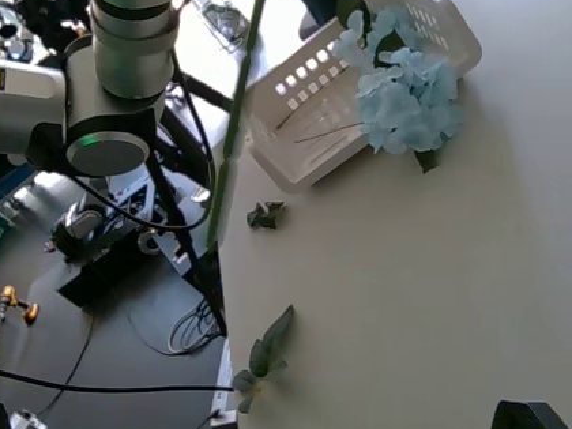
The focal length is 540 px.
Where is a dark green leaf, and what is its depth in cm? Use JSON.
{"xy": [259, 358], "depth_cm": 65.6}
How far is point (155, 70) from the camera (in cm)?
48.1
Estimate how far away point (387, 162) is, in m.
0.782
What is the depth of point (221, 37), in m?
4.257
